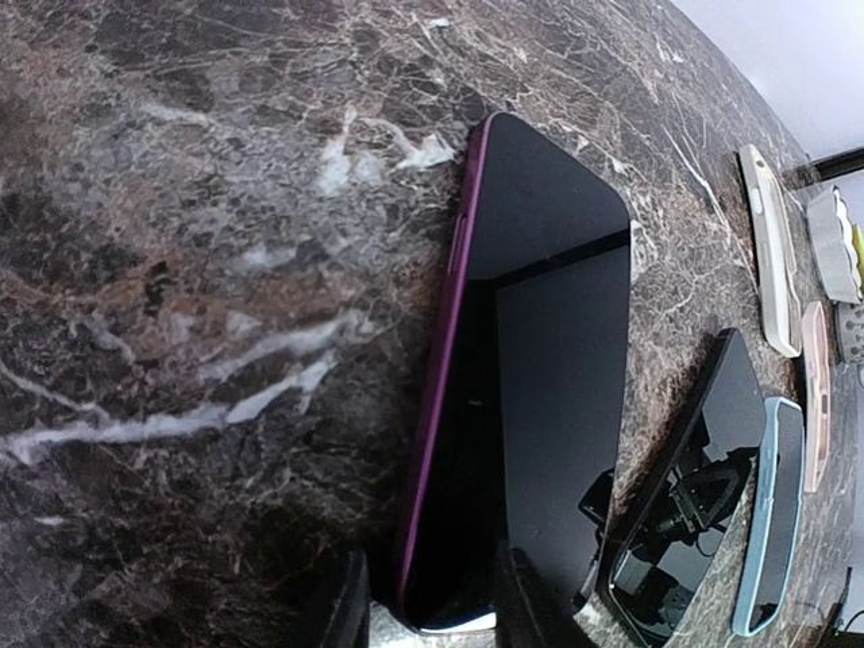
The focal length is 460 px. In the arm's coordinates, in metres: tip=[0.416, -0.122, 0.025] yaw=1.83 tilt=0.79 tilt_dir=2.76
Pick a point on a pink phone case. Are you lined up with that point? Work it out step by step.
Pink phone case: pixel (456, 266)
Going straight down, the gripper lands at: (424, 567)
Gap right in the picture ~ 0.011 m
Gap up in the picture ~ 0.072 m
Picture right, in the arm's axes = (cos(yaw), sin(yaw)) = (cos(1.83), sin(1.83)) = (-0.256, 0.967)
Picture up, in the arm's axes = (-sin(yaw), cos(yaw)) = (-0.967, -0.256)
Move = gap right * picture right + gap up * picture up = 0.011 * (-0.256, 0.967) + 0.072 * (-0.967, -0.256) = (-0.072, -0.008) m
New position = tip + move = (0.416, -0.122) + (-0.072, -0.008) = (0.344, -0.130) m
Distance to move = sqrt((-0.072)**2 + (-0.008)**2) = 0.072 m
Lined up (within 0.02 m)? 0.072 >= 0.02, so no
